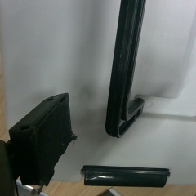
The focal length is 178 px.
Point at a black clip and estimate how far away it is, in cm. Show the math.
Position in the image: (126, 176)
Opposite edges: (83, 175), (166, 178)
Apparent size = √((166 - 83)² + (178 - 175)²) = 83 px
Real size ≈ 6.9 cm
Depth = focal length · real size / apparent size = 178 · 6.9 / 83 = 14.8 cm
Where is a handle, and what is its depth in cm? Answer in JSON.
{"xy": [124, 73], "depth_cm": 7.6}
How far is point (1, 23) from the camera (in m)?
0.102
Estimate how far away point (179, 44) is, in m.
0.120
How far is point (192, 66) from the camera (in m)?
0.126
